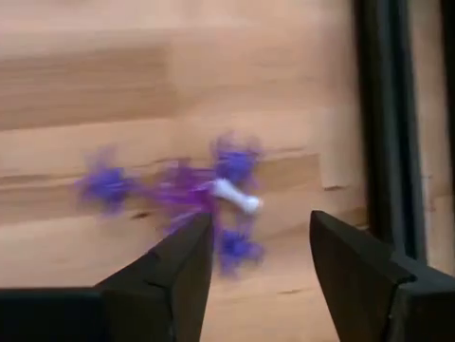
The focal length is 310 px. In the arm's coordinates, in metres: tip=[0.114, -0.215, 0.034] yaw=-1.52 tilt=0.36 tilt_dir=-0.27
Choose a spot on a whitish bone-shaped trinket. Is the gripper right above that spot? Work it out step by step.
Whitish bone-shaped trinket: at (237, 197)
Where the gripper would land: (246, 204)
Gap right in the picture ≈ -0.005 m
Gap up in the picture ≈ 0.004 m
Picture right, in the arm's axes = (cos(yaw), sin(yaw)) = (cos(-1.52), sin(-1.52)) = (0.051, -0.999)
Picture up, in the arm's axes = (-sin(yaw), cos(yaw)) = (0.999, 0.051)
Move = gap right × picture right + gap up × picture up = -0.005 × (0.051, -0.999) + 0.004 × (0.999, 0.051) = (0.004, 0.005) m
New position = tip + move = (0.114, -0.215) + (0.004, 0.005) = (0.118, -0.210) m
Distance to move = √(0.004² + 0.005²) = 0.006 m
Lined up (within 0.02 m)? 0.006 < 0.02, so yes
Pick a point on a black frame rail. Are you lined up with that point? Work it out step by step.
Black frame rail: at (387, 113)
Where the gripper would land: (246, 204)
Gap right in the picture ≈ 0.071 m
Gap up in the picture ≈ 0.047 m
Picture right, in the arm's axes = (cos(yaw), sin(yaw)) = (cos(-1.52), sin(-1.52)) = (0.051, -0.999)
Picture up, in the arm's axes = (-sin(yaw), cos(yaw)) = (0.999, 0.051)
Move = gap right × picture right + gap up × picture up = 0.071 × (0.051, -0.999) + 0.047 × (0.999, 0.051) = (0.051, -0.069) m
New position = tip + move = (0.114, -0.215) + (0.051, -0.069) = (0.165, -0.284) m
Distance to move = √(0.051² + (-0.069)²) = 0.086 m
Lined up (within 0.02 m)? 0.086 ≥ 0.02, so no
